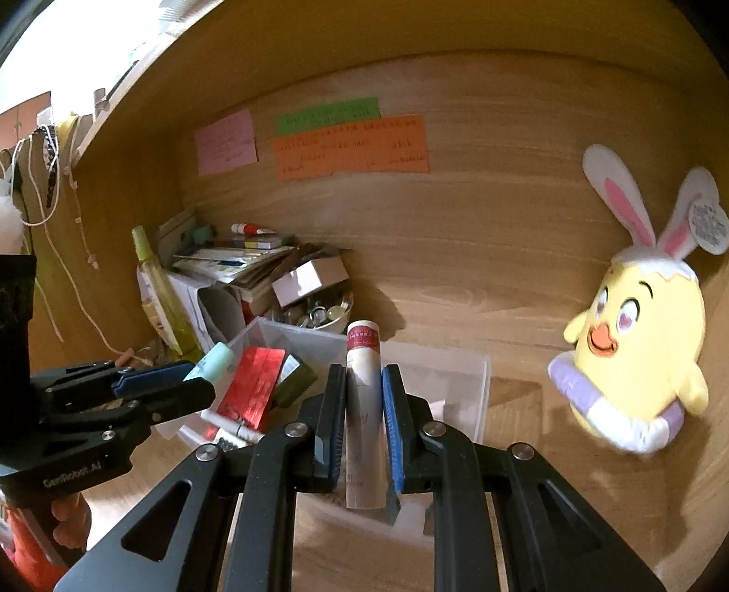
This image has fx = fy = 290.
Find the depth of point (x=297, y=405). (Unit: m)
The estimated depth of point (x=297, y=405) from the camera is 0.288 meters.
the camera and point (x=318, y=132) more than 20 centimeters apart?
yes
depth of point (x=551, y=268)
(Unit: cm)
Point (x=551, y=268) has a depth from the camera of 27.6 centimeters.
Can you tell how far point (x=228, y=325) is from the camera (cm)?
Point (x=228, y=325) lies at roughly 34.6 centimeters from the camera.
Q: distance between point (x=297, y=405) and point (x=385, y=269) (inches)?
The estimated distance from point (x=385, y=269) to point (x=297, y=405) is 7.9 inches.
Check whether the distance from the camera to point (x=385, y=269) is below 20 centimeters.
no
